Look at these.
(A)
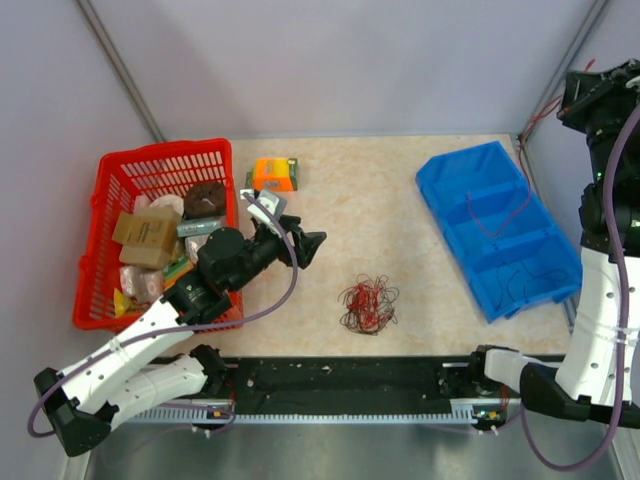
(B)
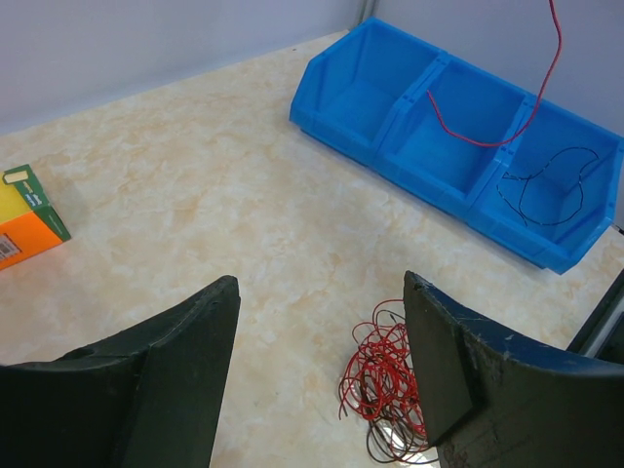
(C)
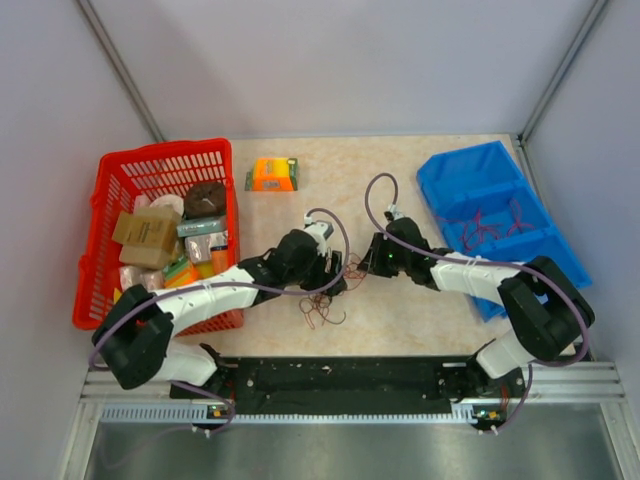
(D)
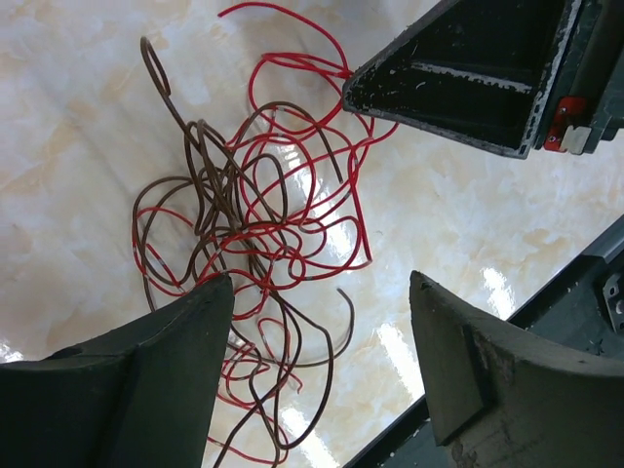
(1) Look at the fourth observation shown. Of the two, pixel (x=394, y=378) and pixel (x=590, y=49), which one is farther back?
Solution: Pixel (x=394, y=378)
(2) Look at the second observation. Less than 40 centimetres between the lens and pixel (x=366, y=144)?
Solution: No
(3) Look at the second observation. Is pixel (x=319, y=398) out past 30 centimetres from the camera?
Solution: Yes
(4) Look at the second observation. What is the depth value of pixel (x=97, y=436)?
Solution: 6.1 centimetres
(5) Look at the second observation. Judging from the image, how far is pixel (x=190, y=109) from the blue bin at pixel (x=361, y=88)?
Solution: 31.8 centimetres
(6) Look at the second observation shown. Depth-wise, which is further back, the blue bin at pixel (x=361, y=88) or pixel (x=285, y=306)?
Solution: The blue bin at pixel (x=361, y=88)
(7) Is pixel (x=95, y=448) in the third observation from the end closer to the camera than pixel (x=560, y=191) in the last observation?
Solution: Yes
